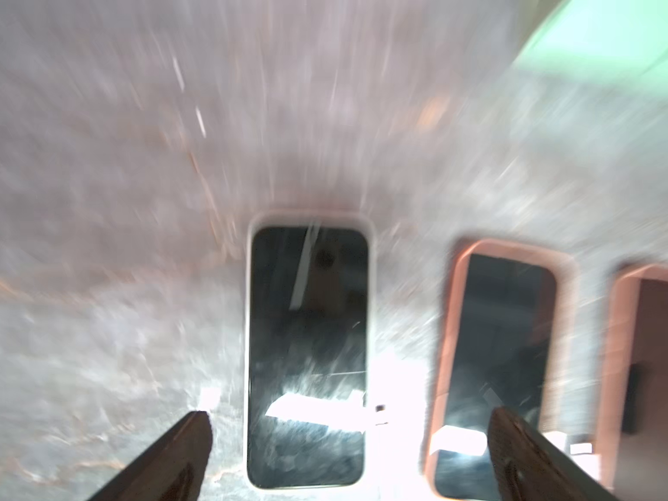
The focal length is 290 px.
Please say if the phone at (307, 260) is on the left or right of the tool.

left

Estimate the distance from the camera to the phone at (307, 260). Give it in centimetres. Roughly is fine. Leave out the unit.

18

